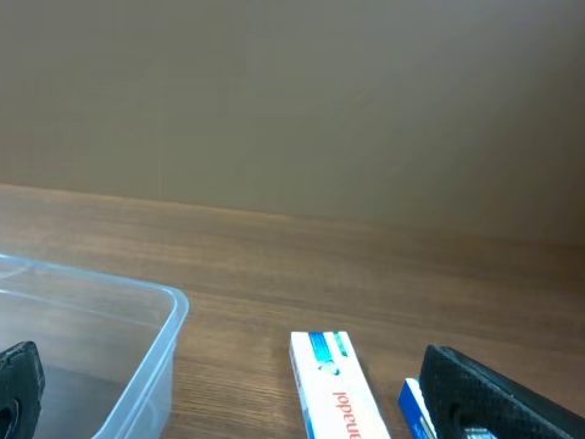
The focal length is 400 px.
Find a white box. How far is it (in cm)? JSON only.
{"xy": [341, 415], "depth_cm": 27.8}
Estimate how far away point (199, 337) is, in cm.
37.4
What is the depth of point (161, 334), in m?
0.229
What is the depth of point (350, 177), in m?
0.598
